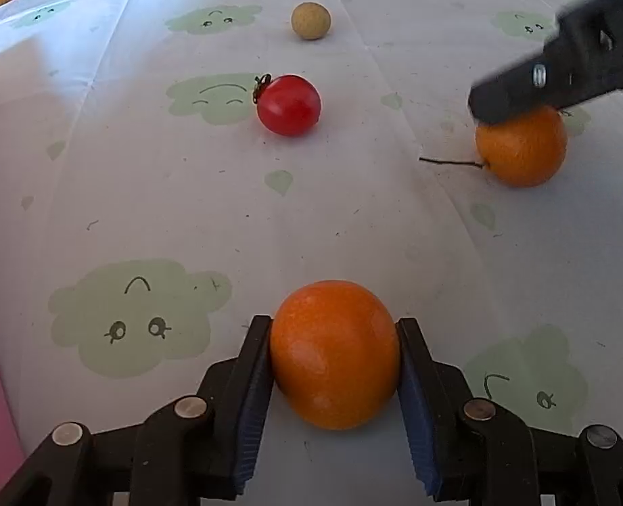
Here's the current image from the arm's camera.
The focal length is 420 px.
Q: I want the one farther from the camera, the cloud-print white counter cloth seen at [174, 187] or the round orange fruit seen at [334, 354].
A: cloud-print white counter cloth
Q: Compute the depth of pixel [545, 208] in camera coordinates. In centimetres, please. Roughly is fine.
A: 16
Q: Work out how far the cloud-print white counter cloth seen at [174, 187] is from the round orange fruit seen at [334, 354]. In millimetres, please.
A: 108
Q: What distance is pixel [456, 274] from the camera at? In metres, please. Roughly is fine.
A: 0.14
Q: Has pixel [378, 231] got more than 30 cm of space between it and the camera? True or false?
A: false
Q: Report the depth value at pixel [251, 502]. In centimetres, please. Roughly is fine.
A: 10
